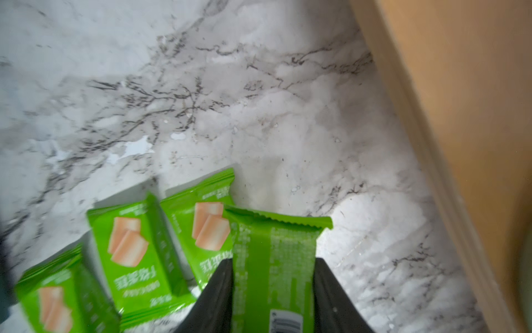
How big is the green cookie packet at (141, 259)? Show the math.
Physical size ≈ 7.7 cm
Endpoints: (125, 204), (158, 317)
Size in pixels = √((158 − 125)² + (317 − 204)²) = 118 px
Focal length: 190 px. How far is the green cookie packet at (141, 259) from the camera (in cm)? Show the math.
Depth = focal length × physical size / size in pixels = 190 × 7.7 / 118 = 12.4 cm
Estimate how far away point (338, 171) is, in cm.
14.3
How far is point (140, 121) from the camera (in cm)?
13.3
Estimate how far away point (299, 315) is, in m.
0.07
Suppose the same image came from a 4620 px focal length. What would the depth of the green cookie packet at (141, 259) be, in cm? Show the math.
Depth = focal length × physical size / size in pixels = 4620 × 7.7 / 118 = 301.5 cm
